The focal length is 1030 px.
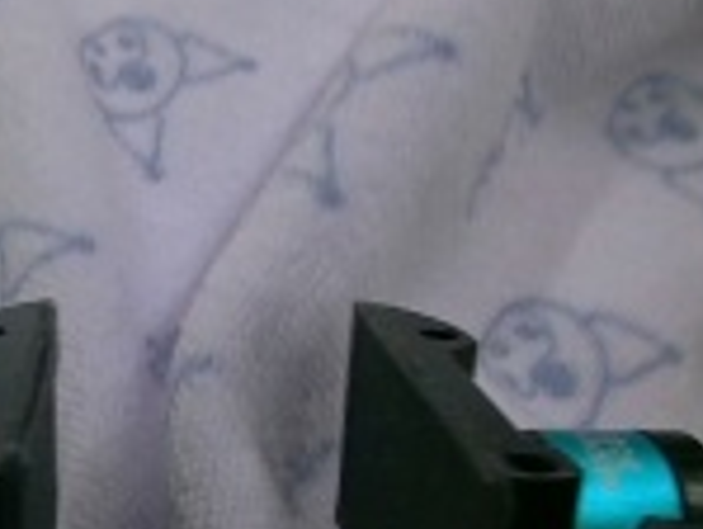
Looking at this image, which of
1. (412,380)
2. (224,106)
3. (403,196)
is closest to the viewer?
(412,380)

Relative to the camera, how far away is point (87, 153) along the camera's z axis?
141 millimetres

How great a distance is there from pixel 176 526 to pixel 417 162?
0.193ft

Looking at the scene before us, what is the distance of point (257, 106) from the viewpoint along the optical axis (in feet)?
0.521

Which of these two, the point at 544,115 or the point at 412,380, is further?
the point at 544,115

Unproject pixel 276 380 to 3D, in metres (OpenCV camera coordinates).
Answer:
(-0.008, 0.012, 0.111)

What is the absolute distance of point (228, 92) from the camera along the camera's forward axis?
159 mm

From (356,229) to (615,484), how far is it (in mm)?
51

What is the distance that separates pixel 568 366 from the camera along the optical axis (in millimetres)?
135

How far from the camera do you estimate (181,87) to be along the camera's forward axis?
0.157 m

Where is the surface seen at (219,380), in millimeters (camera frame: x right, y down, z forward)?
(-14, 12, 105)

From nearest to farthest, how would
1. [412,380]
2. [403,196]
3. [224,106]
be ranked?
[412,380] → [403,196] → [224,106]

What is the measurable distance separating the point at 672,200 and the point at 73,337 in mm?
94

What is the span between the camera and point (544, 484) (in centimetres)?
7.3

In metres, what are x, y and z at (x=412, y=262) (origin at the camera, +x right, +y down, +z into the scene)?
(0.007, 0.000, 0.133)

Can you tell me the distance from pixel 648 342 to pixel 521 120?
38 millimetres

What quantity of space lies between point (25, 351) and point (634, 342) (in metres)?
0.084

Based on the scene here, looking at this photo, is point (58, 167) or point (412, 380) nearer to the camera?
point (412, 380)

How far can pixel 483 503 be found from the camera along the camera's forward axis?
0.074 m

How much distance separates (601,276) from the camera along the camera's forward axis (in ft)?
0.486

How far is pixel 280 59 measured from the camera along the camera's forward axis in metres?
0.166

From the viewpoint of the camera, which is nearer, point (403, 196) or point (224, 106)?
point (403, 196)

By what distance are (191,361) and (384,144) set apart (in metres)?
0.041
